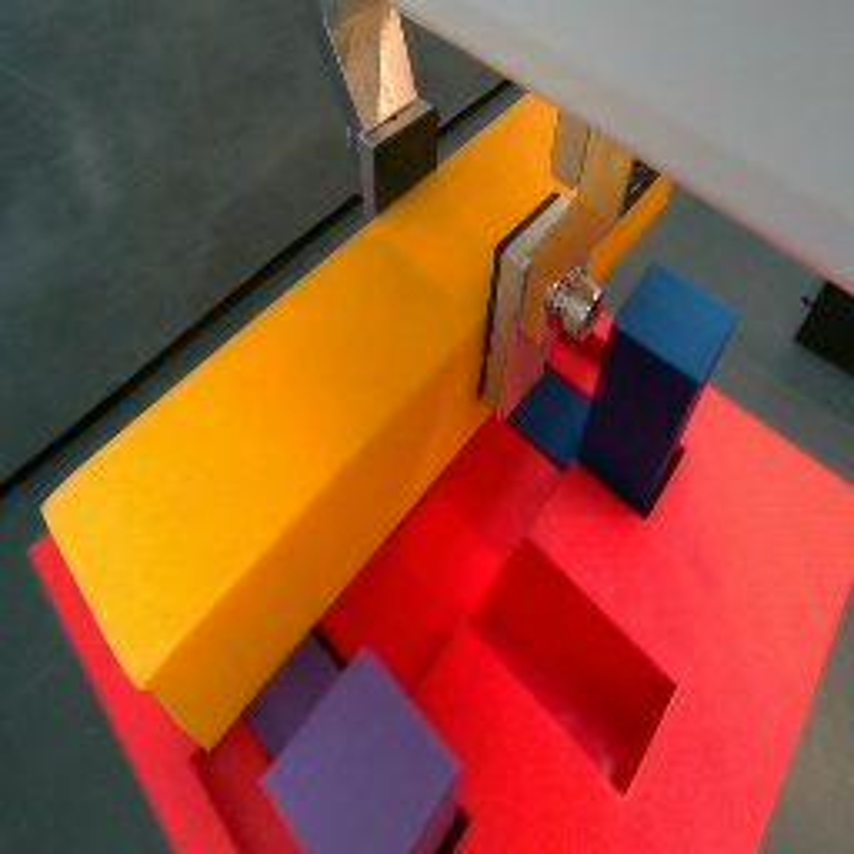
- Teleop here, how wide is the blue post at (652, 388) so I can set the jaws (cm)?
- 3.0 cm.
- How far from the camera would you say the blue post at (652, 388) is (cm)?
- 16.6 cm.
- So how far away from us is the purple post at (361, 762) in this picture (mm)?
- 107 mm.
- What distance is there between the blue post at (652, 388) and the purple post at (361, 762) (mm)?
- 121 mm.
